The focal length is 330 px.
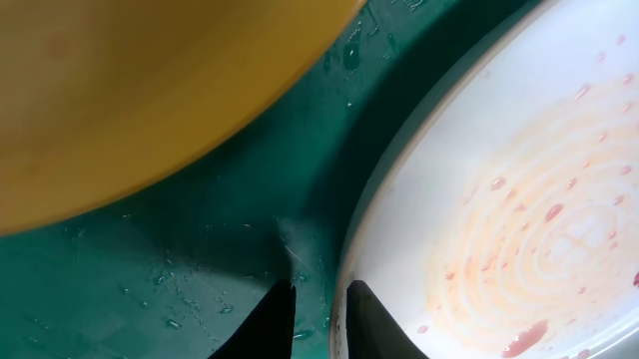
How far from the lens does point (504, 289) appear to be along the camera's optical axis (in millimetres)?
118

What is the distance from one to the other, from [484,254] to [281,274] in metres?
0.068

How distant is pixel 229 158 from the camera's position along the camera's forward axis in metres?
0.078

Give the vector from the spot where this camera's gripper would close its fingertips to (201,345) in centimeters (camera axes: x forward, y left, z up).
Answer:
(0.7, 3.7, -1.9)

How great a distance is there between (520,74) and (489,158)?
0.078 feet

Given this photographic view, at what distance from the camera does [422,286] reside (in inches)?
4.23

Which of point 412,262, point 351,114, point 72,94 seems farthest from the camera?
point 412,262

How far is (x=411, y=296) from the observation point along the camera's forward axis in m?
0.108

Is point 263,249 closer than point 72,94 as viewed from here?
No

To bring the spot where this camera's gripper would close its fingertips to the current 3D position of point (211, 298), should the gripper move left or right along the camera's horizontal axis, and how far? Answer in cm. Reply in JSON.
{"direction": "left", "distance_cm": 3.1}

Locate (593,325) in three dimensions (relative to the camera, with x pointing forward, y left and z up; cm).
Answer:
(14.1, -11.9, -6.4)

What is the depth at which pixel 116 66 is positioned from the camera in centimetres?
6.1

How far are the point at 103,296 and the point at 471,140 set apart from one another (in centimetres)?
11.0

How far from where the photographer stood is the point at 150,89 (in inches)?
2.45

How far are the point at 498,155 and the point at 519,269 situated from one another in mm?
48

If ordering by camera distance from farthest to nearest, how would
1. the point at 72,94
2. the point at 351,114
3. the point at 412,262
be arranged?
the point at 412,262
the point at 351,114
the point at 72,94

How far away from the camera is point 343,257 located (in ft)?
0.321

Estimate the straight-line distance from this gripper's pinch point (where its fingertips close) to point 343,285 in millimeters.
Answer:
9

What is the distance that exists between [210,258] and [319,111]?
1.96 inches

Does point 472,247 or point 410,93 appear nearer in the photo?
point 410,93

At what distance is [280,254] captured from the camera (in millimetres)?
93

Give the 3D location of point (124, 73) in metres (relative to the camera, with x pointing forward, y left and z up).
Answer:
(0.061, 0.038, 0.020)

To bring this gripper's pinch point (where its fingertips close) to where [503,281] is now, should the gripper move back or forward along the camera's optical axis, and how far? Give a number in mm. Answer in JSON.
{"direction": "forward", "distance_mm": 21}

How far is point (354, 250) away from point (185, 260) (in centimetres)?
4.8

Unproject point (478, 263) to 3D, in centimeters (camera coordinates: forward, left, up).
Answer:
(10.9, -5.3, -2.8)

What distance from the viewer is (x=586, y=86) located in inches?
3.60

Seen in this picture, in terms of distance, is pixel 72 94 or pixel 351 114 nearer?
pixel 72 94
